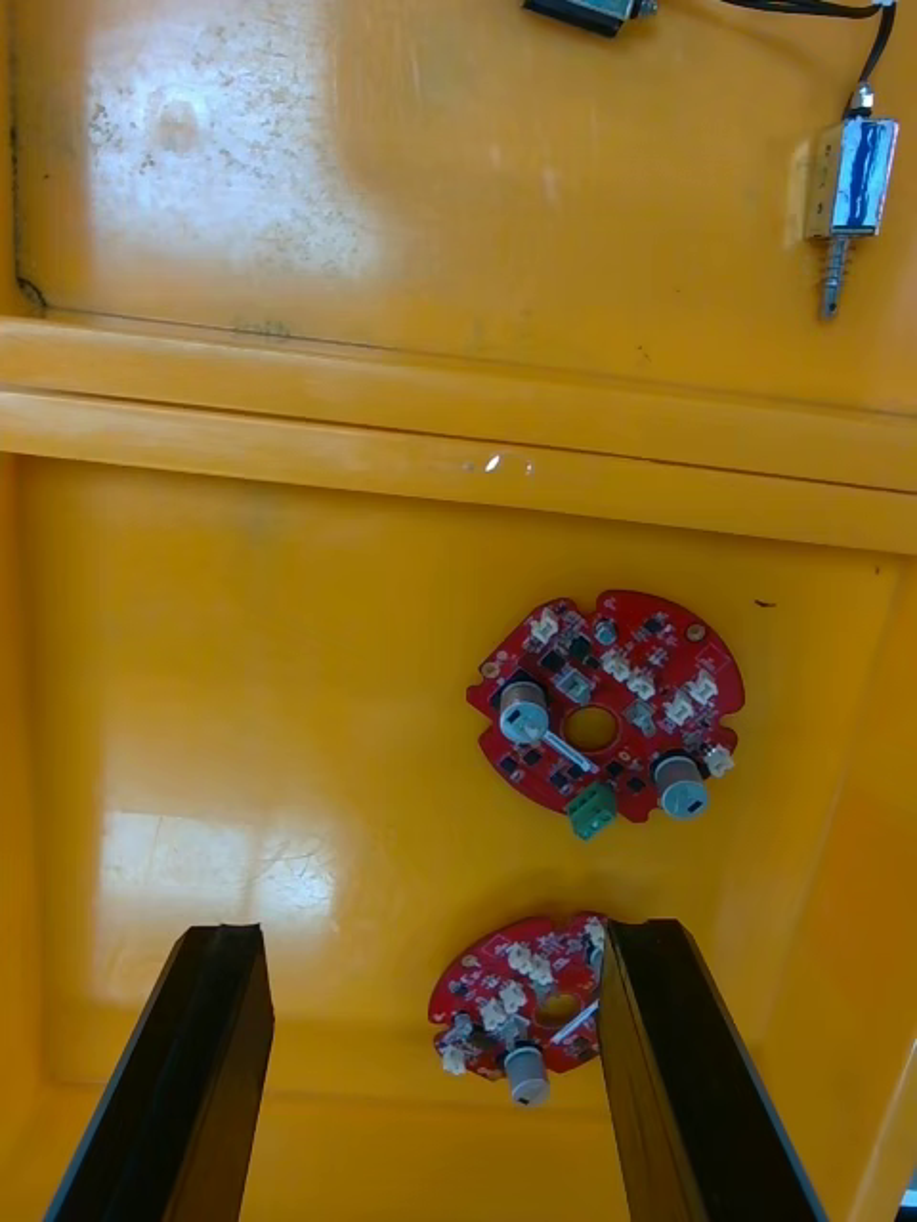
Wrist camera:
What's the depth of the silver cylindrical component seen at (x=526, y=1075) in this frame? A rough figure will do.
About 12 in.
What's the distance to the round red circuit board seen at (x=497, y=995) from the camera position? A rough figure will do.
About 11 in.
